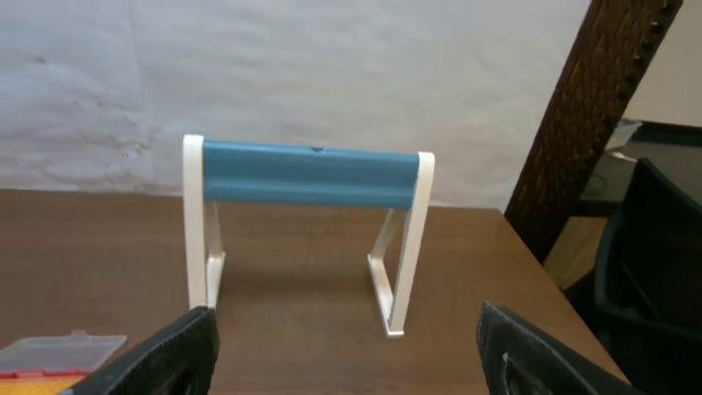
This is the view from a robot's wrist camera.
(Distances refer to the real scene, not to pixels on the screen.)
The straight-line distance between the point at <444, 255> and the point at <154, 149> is 61.0 centimeters.
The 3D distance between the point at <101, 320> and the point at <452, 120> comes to 70.8 centimeters.
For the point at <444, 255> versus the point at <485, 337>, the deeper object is the point at <444, 255>.
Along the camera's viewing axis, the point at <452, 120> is 75.5 centimeters out.
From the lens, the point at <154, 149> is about 68.9 centimeters away.
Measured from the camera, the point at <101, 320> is 50.7 centimeters away.
